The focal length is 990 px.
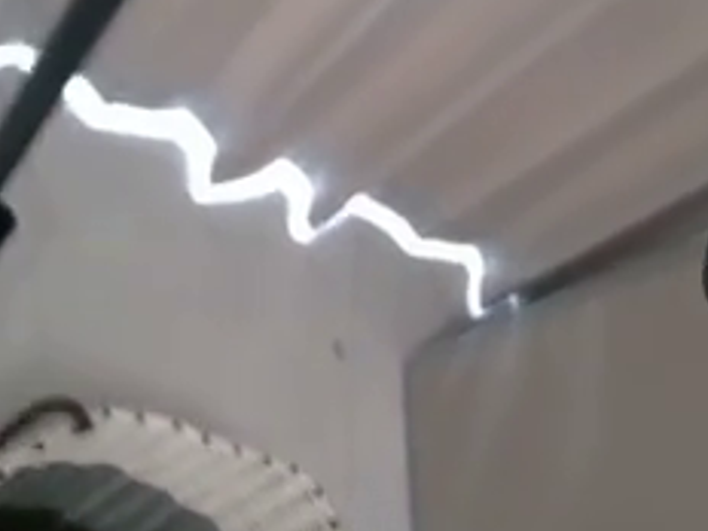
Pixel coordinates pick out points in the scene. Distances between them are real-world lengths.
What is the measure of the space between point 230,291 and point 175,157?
240 millimetres

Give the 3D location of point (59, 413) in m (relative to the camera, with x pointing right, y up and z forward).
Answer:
(-0.247, -0.122, 0.805)

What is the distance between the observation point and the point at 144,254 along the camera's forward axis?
1476 mm

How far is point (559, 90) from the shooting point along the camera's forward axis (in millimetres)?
1391

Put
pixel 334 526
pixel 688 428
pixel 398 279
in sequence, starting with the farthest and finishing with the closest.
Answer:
pixel 398 279, pixel 688 428, pixel 334 526

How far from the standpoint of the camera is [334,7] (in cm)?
127.8

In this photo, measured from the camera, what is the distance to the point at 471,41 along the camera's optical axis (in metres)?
1.313

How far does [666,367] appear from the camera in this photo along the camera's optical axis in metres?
1.334

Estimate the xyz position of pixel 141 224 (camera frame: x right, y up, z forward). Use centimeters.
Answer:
(-33.1, 6.5, 149.2)

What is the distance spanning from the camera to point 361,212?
67.11 inches

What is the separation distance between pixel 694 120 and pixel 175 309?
796 millimetres

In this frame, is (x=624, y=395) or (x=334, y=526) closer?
(x=334, y=526)

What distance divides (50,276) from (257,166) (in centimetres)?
40.3

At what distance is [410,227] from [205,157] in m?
0.381

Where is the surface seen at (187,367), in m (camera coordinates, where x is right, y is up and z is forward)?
(-0.249, -0.148, 1.438)

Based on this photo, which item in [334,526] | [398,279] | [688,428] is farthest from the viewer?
[398,279]

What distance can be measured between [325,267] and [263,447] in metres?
0.355

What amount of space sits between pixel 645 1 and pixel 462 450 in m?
0.704

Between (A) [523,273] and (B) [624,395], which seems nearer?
(B) [624,395]

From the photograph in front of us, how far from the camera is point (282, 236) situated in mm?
1650

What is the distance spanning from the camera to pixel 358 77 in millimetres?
1392

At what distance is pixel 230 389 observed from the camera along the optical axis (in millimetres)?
1467
